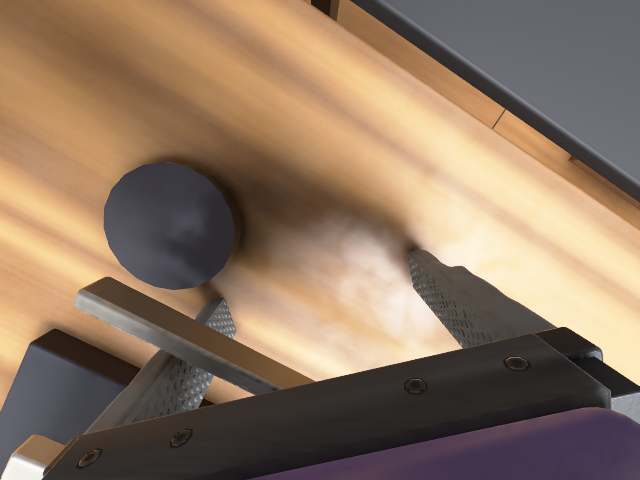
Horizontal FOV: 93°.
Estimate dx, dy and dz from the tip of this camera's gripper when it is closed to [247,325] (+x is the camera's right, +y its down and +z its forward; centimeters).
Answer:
(-4.5, 2.1, 0.5)

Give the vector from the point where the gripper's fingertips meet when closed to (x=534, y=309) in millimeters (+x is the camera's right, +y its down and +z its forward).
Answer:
(133, 11, 5)

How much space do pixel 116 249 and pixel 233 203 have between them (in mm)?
65

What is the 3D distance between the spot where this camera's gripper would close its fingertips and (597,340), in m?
0.180

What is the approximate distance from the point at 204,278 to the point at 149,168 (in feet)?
0.204

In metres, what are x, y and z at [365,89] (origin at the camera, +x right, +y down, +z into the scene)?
(0.024, -0.079, 0.159)

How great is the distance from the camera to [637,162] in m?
0.155

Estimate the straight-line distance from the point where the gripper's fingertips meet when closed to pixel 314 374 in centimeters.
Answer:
5.7

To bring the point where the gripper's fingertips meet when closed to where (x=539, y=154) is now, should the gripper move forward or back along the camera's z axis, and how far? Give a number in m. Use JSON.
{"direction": "forward", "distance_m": 0.719}

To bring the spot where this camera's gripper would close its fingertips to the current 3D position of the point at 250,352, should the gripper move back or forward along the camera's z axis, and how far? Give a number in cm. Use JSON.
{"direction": "back", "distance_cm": 6.0}

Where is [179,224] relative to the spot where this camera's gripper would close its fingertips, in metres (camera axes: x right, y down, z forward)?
(-0.071, -0.040, -0.028)

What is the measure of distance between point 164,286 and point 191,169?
0.065 m

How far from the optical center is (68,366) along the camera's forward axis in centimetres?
17.3

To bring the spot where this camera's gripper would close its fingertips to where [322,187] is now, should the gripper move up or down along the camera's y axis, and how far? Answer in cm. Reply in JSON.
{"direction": "up", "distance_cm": 6.1}

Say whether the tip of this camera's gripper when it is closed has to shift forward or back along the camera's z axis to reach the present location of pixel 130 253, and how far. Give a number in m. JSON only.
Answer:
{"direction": "back", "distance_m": 0.022}

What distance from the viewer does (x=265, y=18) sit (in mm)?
152

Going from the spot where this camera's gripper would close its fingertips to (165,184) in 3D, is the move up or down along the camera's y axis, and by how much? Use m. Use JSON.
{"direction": "up", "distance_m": 0.060}

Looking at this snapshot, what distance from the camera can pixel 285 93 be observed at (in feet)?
0.523

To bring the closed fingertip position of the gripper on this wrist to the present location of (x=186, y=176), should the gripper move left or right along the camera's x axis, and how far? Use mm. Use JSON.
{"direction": "left", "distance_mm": 67}

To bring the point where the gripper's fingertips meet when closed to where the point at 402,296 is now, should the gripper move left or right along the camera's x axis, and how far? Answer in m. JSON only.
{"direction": "right", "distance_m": 0.051}
